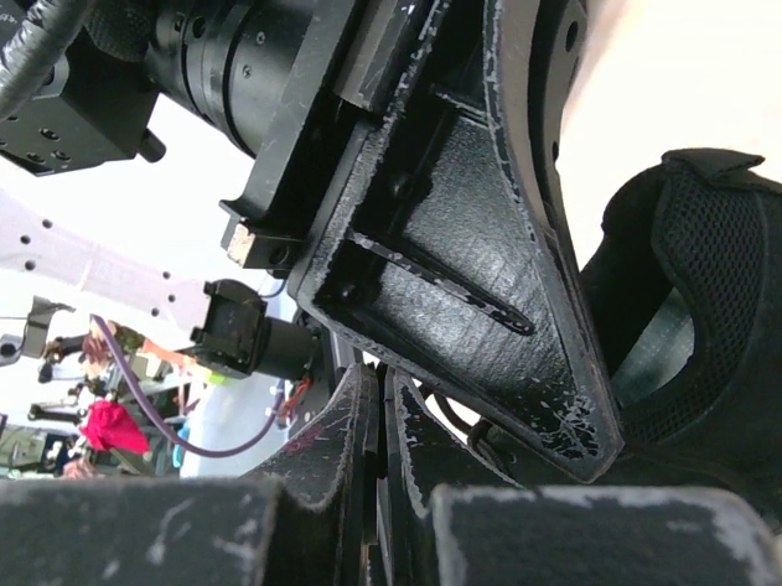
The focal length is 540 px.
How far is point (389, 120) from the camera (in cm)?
11.8
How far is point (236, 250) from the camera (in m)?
0.128
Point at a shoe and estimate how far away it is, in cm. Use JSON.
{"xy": [751, 273], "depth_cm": 12.7}
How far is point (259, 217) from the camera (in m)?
0.128
